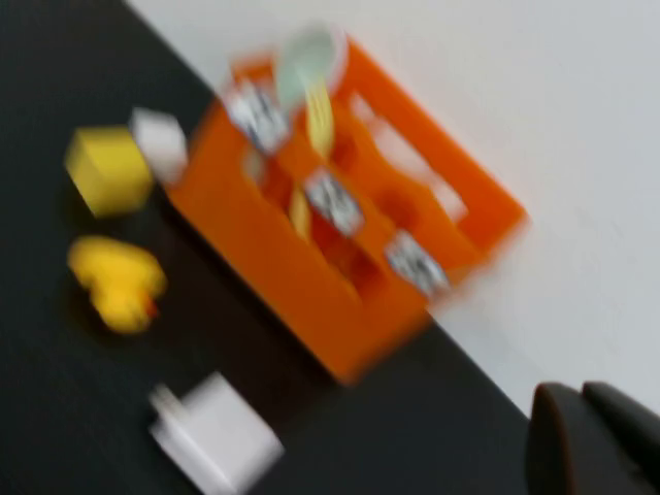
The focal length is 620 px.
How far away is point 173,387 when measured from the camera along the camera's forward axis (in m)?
0.386

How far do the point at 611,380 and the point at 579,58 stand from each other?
25.5 cm

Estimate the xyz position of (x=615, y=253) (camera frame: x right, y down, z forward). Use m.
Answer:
(0.208, -0.006, 0.458)

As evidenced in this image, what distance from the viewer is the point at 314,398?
1.437ft

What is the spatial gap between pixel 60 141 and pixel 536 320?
0.390m

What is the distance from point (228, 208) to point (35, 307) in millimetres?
143

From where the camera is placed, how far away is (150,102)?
51.7cm

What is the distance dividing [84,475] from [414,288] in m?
0.208

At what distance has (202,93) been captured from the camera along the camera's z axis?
0.560 meters

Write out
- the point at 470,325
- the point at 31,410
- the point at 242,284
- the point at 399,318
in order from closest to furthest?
1. the point at 31,410
2. the point at 399,318
3. the point at 242,284
4. the point at 470,325

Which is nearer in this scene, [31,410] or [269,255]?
[31,410]

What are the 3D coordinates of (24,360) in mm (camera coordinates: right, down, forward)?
(-167, 55, 346)

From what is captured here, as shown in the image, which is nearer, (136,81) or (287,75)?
(287,75)

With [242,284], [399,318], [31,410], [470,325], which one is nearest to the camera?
[31,410]

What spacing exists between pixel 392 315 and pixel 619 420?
298mm

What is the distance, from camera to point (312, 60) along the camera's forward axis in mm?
443

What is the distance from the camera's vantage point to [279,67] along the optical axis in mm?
429

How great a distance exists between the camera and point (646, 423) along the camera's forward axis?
9.8 centimetres

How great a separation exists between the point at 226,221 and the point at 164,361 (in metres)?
0.111

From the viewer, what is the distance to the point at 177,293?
0.426 meters

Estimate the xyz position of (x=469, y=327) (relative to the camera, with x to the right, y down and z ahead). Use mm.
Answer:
(125, 59, 552)

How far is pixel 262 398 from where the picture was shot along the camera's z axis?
41.5 centimetres

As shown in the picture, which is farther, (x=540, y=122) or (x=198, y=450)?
(x=540, y=122)
